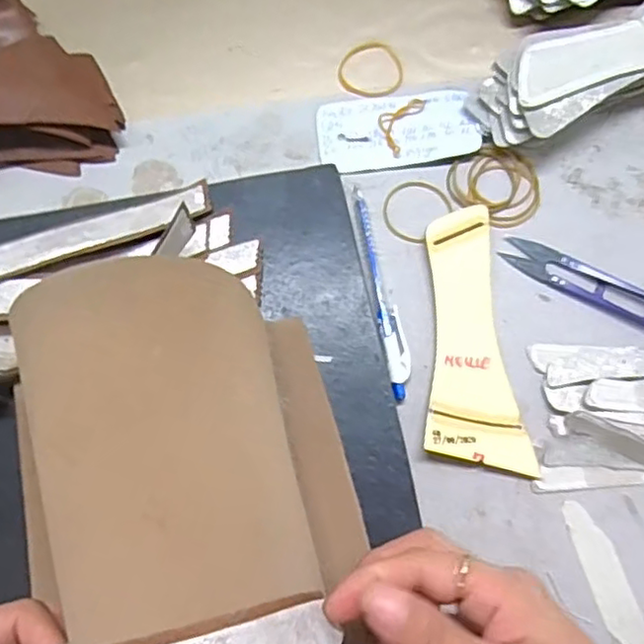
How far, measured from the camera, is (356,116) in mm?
431

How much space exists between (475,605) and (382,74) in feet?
1.11

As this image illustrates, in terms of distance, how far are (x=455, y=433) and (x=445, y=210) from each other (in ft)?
0.46

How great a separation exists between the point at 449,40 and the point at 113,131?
23.8cm

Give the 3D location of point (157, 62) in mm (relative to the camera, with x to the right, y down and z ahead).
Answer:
(-115, -181, 454)

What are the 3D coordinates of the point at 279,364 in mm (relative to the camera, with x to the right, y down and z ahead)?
(-23, 23, 345)

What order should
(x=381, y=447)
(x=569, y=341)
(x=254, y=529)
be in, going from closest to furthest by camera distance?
(x=254, y=529) < (x=381, y=447) < (x=569, y=341)

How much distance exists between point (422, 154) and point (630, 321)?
16.4 cm

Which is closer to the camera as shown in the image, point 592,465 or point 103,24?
point 592,465

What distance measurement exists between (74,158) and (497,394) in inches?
12.11

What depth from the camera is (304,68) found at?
17.59 inches

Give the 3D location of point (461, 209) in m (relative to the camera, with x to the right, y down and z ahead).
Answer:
(0.087, -0.070, 0.403)

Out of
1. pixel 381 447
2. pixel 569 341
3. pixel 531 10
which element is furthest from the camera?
pixel 531 10

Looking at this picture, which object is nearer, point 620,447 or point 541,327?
point 620,447

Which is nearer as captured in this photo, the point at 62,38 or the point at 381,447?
the point at 381,447

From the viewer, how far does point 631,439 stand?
345mm

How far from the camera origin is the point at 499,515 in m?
0.36

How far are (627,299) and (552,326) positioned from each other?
0.05 m

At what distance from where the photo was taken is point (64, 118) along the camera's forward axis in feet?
1.38

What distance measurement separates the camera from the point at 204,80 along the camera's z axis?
0.45 metres

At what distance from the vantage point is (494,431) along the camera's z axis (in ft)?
1.21

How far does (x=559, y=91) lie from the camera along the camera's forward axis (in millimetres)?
393

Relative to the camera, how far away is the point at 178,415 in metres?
0.23
